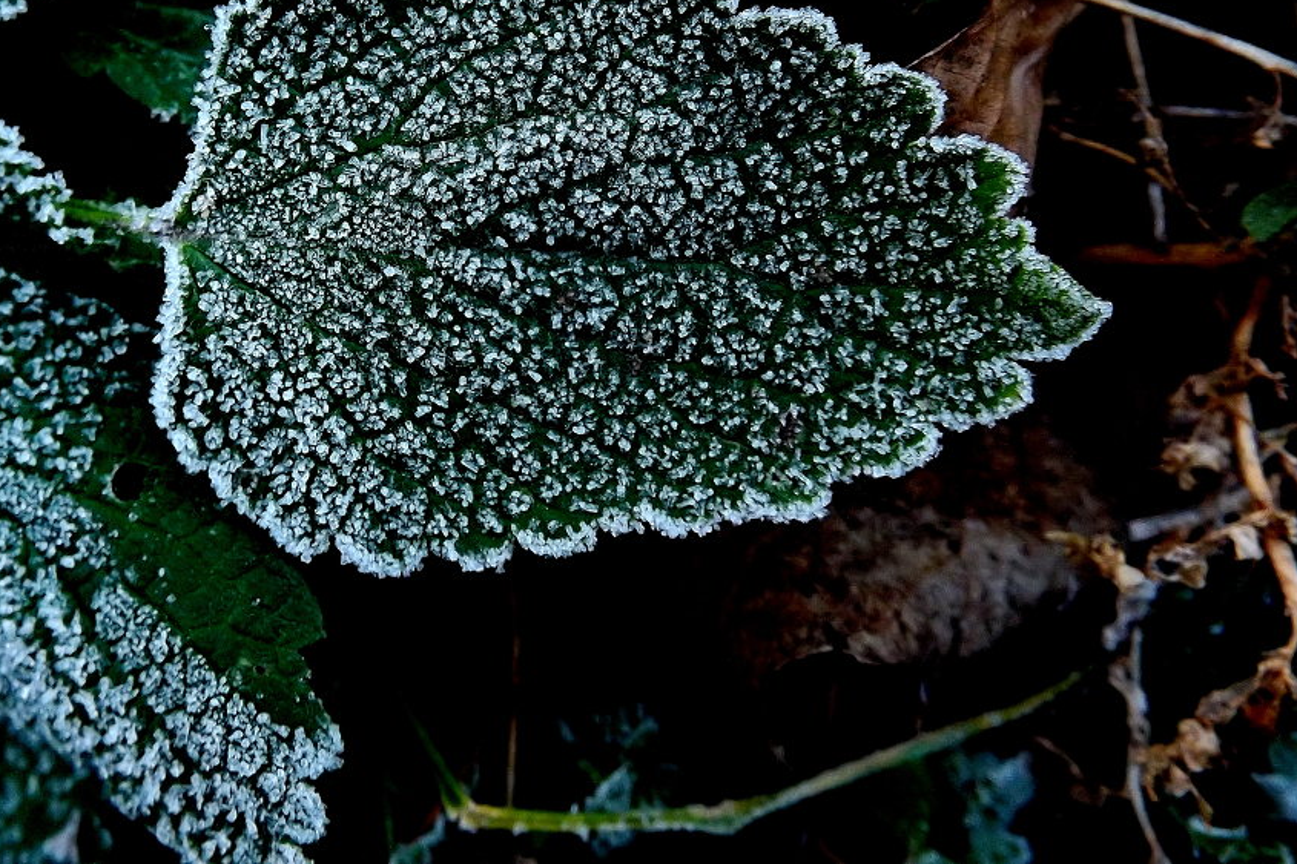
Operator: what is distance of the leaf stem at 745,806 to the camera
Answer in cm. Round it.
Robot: 12
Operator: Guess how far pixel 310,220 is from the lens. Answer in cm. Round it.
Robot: 10
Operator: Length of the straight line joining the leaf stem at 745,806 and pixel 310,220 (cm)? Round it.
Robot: 5
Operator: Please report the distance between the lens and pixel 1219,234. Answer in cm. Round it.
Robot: 11
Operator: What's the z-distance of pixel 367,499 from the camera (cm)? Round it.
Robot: 10
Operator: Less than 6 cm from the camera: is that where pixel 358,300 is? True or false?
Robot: False.
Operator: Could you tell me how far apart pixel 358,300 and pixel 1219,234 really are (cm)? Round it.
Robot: 6
